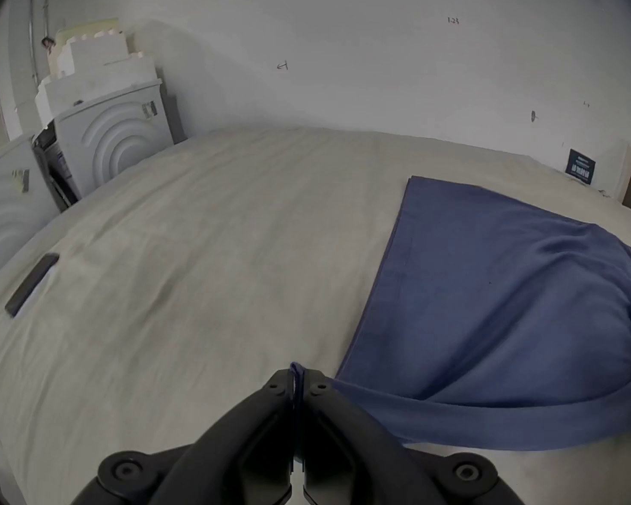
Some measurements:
Not the pixel distance, the real one: how far is point (x=442, y=242) from point (x=142, y=275)?
36.5 centimetres.
Is point (x=223, y=429) nearer the camera than point (x=225, y=119), or is it the reverse?
Point (x=223, y=429).
What distance separates point (x=442, y=242) from the camera?
26.4 centimetres.
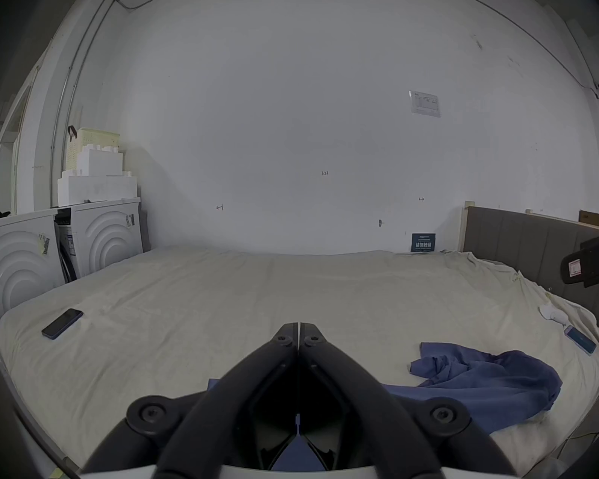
Not the pixel distance, the real one: how far is point (x=249, y=227) from point (x=366, y=277)?
77.1 centimetres.
Is point (x=229, y=219) nearer the camera than point (x=366, y=277), or is it the reverse?
Point (x=366, y=277).
What distance separates point (x=249, y=227) from the camera?
128.9 centimetres.
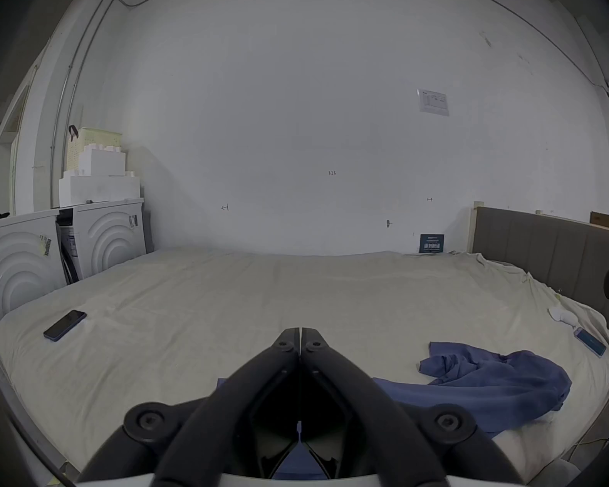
Not the pixel distance, the real one: how far is point (x=275, y=176) from point (x=168, y=212)?
80.1 centimetres.
Is point (x=403, y=337) nearer the camera than point (x=173, y=236), or is it the reverse?
Point (x=403, y=337).
What distance separates point (x=168, y=212) from the camera?
132.0 centimetres.
